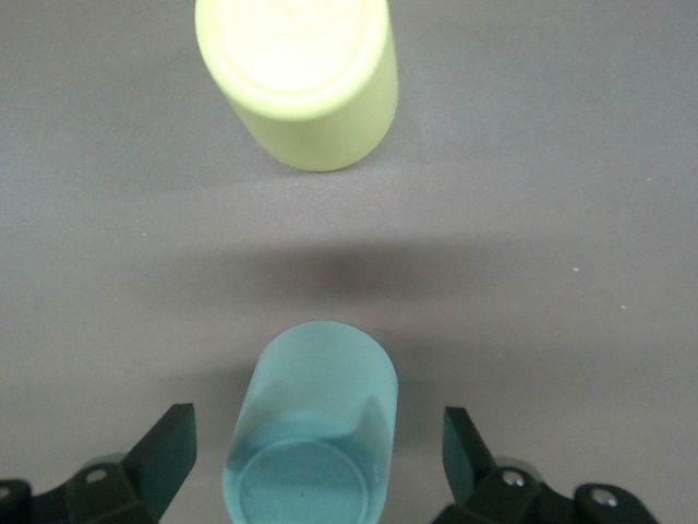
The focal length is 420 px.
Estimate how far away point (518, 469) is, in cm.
10.7
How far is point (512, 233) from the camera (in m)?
0.207
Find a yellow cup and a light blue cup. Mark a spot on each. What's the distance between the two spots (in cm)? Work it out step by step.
Yellow cup: at (303, 70), depth ~ 11.9 cm
Light blue cup: at (311, 452), depth ~ 13.2 cm
Gap across the image ~ 11.4 cm
Depth gap = 13.2 - 11.9 = 1.3 cm
Straight-line distance = sqrt(gap across the image**2 + depth gap**2) = sqrt(11.4**2 + 1.3**2) = 11.5 cm
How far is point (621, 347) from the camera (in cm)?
21.4
